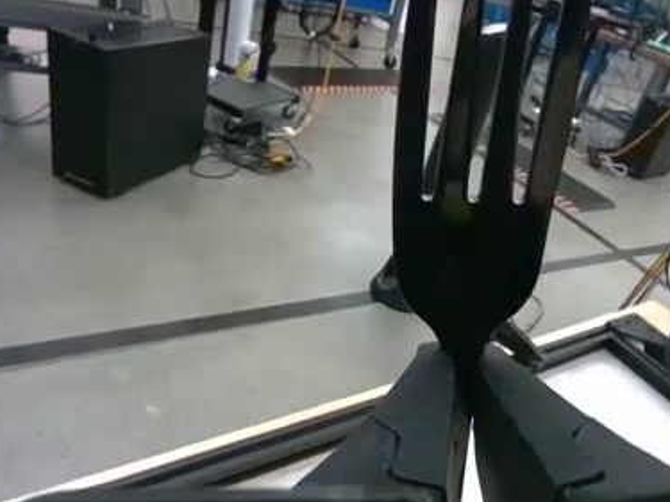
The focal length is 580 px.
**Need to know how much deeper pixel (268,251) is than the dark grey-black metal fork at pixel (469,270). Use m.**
2.122

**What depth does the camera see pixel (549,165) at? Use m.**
0.091

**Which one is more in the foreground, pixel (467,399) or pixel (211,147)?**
pixel (467,399)

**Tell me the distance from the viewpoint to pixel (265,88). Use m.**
3.373

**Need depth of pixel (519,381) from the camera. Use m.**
0.084

